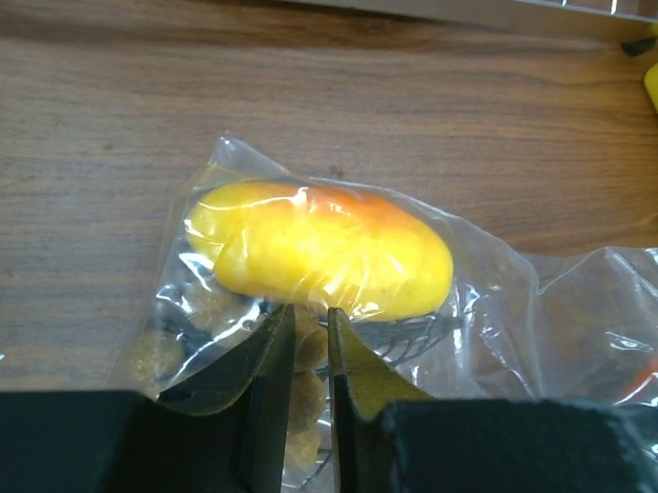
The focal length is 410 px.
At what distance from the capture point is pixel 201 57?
0.199 m

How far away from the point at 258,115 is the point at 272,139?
0.014 metres

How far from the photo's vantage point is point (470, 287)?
24.4 cm

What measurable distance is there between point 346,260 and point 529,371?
0.575 ft

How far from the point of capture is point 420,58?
0.227 meters

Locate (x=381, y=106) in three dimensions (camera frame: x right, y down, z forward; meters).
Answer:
(0.028, -0.076, 0.223)

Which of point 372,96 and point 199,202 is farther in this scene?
point 372,96

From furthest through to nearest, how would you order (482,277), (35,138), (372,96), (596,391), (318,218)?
(596,391) > (482,277) > (372,96) > (35,138) > (318,218)

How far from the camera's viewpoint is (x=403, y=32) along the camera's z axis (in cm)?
22.4

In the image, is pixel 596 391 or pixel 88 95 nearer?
pixel 88 95

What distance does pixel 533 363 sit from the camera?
0.859 ft

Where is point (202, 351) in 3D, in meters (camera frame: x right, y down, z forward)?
(-0.057, 0.048, 0.187)

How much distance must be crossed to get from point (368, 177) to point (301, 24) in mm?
85

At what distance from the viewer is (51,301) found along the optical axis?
0.617 feet

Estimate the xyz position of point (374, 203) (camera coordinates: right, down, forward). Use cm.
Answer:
(1.9, -1.8, 17.3)

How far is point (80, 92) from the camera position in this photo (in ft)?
0.615

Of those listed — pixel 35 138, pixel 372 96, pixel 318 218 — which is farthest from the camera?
pixel 372 96

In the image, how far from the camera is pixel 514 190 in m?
0.245

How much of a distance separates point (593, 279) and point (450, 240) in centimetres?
11.1

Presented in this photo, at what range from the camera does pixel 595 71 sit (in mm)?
256

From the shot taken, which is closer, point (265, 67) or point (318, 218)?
point (318, 218)

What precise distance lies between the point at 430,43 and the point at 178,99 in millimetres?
139

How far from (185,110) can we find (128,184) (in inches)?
1.77
